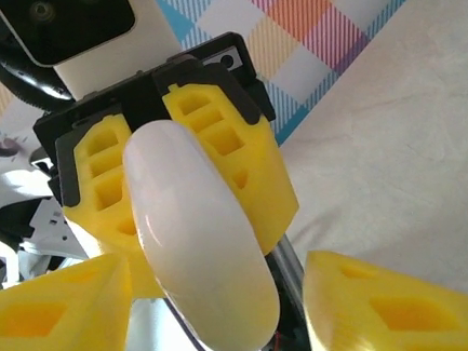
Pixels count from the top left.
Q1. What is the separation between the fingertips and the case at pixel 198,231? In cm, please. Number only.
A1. 1.6

